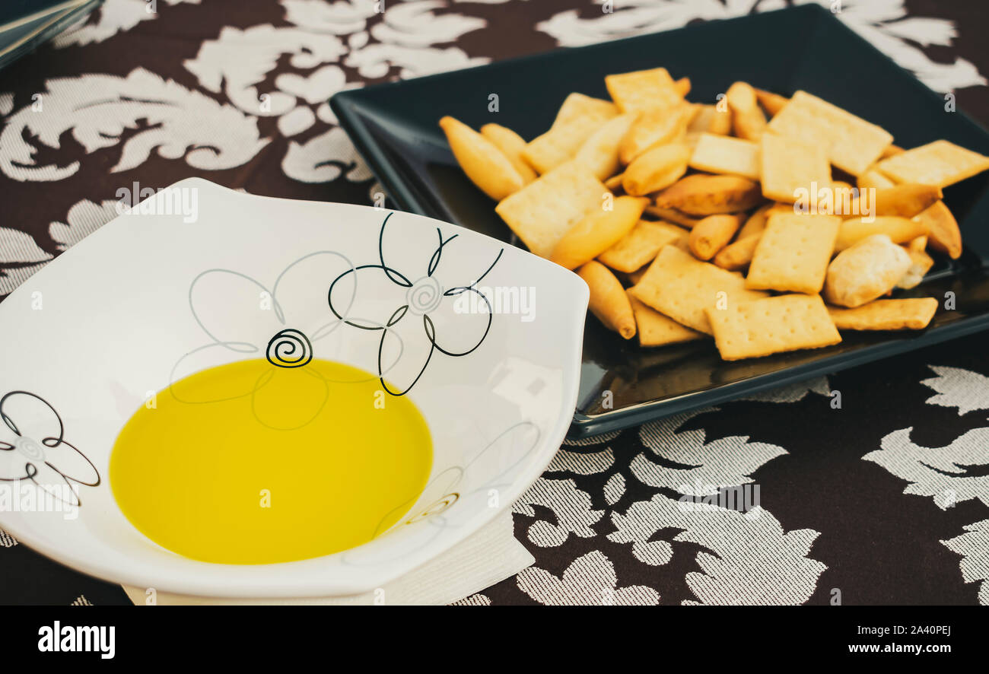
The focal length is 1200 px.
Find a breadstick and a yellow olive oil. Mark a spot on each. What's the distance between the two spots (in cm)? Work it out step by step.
Breadstick: at (597, 232), depth: about 46.5 cm
Yellow olive oil: at (270, 462), depth: about 36.3 cm
Gap across the image: about 13.3 cm
Depth gap = 46.5 - 36.3 = 10.2 cm
Total distance = sqrt(gap across the image^2 + depth gap^2) = sqrt(13.3^2 + 10.2^2) = 16.8 cm
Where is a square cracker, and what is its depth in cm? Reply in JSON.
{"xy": [689, 287], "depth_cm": 45.4}
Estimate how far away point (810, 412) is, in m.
0.442
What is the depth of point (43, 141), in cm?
56.7
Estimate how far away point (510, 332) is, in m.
0.368
